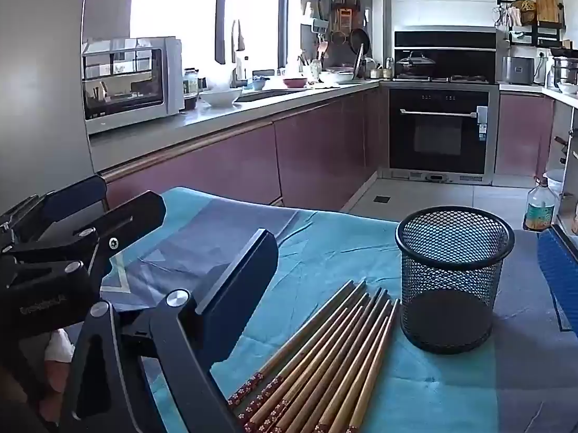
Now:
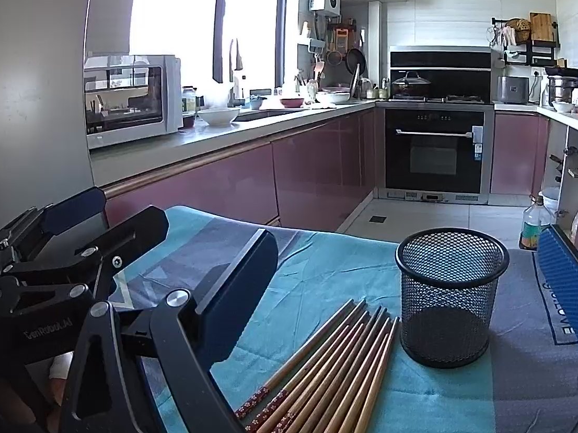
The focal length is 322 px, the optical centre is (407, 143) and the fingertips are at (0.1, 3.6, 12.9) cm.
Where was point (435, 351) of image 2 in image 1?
[436, 336]
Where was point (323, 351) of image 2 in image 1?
[320, 335]
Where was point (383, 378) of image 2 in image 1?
[382, 364]
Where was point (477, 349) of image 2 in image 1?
[480, 334]
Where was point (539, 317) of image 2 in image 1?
[544, 302]
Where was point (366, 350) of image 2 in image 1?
[364, 334]
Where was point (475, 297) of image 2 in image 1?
[478, 280]
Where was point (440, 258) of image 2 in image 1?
[443, 238]
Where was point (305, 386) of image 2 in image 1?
[301, 371]
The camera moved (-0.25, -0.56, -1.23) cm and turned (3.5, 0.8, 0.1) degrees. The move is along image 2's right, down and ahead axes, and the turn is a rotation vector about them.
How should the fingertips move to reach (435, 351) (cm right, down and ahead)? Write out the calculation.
Match in image 1: (436, 336)
Lens distortion: too large to triangulate
Estimated depth ≈ 21.8 cm
Right of the camera ≈ 2.2 cm
Down from the camera ≈ 16.7 cm
Offset = (right, down, depth) − fingertips = (2.2, 16.7, 21.8) − (0.1, 3.6, 12.9) = (2.1, 13.1, 8.9) cm
Between the fingers? no
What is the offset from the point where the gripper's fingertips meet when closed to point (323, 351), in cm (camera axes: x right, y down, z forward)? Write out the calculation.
Match in image 1: (320, 335)
Lens distortion: too large to triangulate
Estimated depth ≈ 22.3 cm
Right of the camera ≈ -7.2 cm
Down from the camera ≈ 17.6 cm
Offset = (right, down, depth) − fingertips = (-7.2, 17.6, 22.3) − (0.1, 3.6, 12.9) = (-7.3, 14.0, 9.4) cm
Between the fingers? no
